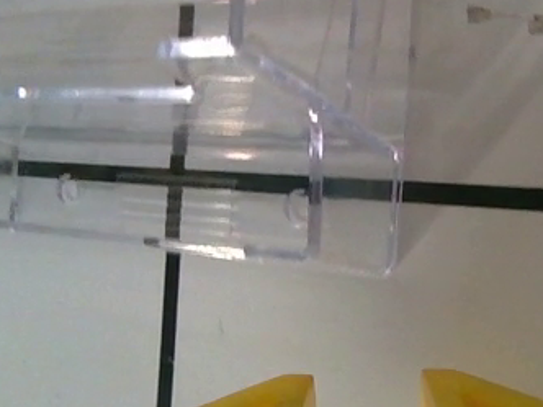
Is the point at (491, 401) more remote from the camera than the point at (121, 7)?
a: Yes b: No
b
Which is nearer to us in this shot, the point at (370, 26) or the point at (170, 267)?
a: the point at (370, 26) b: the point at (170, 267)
a
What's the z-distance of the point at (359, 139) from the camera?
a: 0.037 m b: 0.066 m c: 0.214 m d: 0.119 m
d
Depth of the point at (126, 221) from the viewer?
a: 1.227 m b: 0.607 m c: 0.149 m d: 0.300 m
c
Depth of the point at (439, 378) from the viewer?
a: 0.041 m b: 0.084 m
b
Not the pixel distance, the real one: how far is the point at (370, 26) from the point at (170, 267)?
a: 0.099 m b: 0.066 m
b
